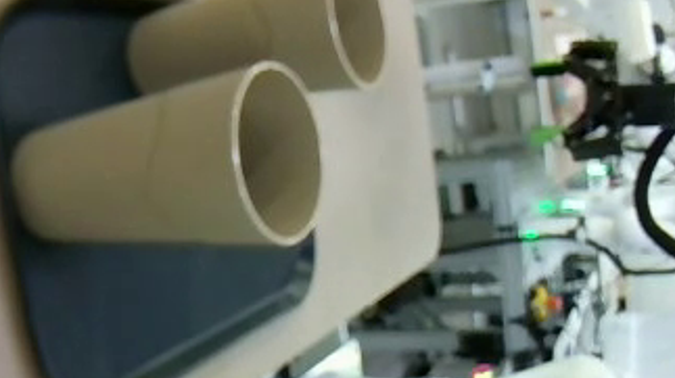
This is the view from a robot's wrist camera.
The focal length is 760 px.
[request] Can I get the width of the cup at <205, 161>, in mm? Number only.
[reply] 71
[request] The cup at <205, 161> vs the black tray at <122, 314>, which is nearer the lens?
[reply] cup
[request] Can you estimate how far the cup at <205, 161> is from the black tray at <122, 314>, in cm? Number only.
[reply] 19.2
